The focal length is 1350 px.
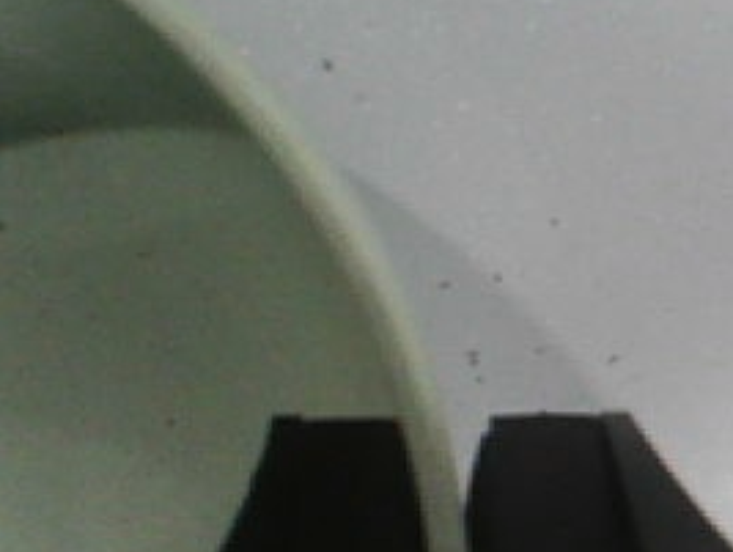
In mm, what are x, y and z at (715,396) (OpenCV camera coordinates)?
(44, 15, 171)

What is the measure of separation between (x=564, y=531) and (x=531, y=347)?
0.248 feet

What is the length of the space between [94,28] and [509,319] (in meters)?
0.063

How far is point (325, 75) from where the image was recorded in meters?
0.173

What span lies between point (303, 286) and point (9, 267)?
36 millimetres

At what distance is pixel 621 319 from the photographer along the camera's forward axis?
172mm

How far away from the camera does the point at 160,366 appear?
16.7 centimetres

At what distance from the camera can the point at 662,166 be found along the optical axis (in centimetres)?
16.8

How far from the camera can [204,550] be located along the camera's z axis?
0.166 meters

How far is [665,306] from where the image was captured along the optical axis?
0.559 feet

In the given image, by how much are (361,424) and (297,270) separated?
52mm

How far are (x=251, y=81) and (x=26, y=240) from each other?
0.033 meters

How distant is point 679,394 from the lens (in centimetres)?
17.2

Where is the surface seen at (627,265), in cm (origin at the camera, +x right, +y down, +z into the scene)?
(3.3, -0.1, 17.0)

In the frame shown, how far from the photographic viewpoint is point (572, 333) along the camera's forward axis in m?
0.173

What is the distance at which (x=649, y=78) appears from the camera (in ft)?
0.546

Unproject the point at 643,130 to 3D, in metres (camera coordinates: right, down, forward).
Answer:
(0.035, -0.018, 0.167)

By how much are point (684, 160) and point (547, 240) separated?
2.0 cm
